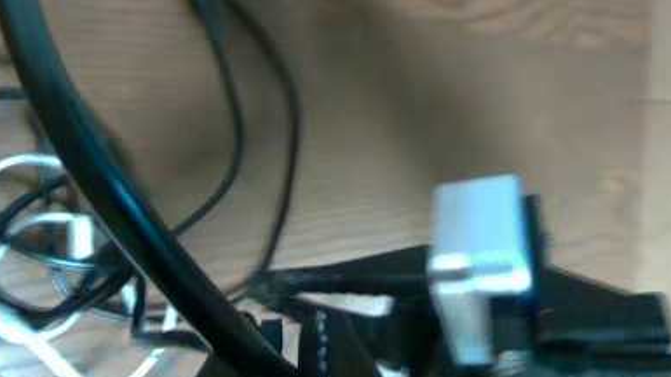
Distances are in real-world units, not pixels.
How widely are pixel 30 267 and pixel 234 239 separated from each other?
11.1cm

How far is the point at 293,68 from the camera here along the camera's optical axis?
339 millimetres

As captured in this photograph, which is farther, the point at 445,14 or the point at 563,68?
the point at 563,68

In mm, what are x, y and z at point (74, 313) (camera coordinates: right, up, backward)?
(-122, -58, -259)

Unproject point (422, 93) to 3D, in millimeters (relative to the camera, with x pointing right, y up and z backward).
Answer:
(66, 74, -438)

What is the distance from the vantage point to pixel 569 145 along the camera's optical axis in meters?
0.65

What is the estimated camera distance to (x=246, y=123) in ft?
1.04

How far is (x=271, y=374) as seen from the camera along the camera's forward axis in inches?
2.92

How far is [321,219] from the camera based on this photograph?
37.3 centimetres

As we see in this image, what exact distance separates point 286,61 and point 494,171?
0.892 feet

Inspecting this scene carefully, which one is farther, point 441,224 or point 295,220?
point 295,220

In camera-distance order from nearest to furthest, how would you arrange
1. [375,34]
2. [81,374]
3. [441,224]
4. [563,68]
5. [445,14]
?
[441,224]
[81,374]
[375,34]
[445,14]
[563,68]

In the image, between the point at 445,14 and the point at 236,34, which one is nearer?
the point at 236,34

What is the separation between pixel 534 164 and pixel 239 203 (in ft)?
1.23

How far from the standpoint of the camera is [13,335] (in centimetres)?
24.1

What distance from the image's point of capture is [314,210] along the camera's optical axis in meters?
0.37

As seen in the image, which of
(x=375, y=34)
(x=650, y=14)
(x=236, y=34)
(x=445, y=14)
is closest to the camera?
(x=236, y=34)

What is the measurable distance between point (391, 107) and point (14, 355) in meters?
0.28

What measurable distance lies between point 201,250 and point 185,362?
61mm

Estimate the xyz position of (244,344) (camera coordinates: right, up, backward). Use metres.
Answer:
(-0.012, -0.020, -0.073)

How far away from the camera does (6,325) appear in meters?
0.24

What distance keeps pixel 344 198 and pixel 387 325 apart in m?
0.17

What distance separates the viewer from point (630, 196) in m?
0.82
